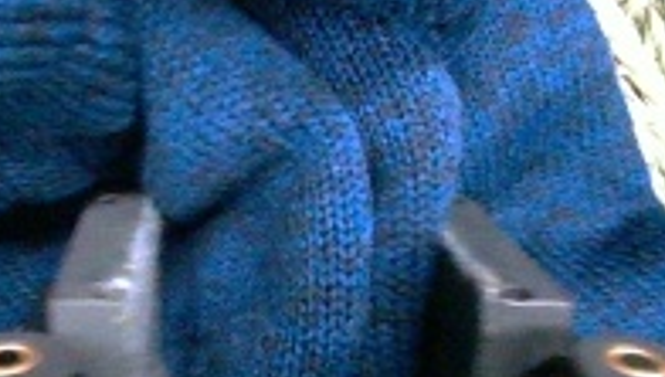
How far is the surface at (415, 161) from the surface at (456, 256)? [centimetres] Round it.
approx 1 cm

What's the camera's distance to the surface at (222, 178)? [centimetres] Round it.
8 cm, roughly.

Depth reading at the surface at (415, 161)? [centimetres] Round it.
It's roughly 8 cm from the lens.

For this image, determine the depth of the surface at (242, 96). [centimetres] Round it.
Maybe 8 cm.

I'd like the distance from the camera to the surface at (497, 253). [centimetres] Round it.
Estimated at 8 cm.

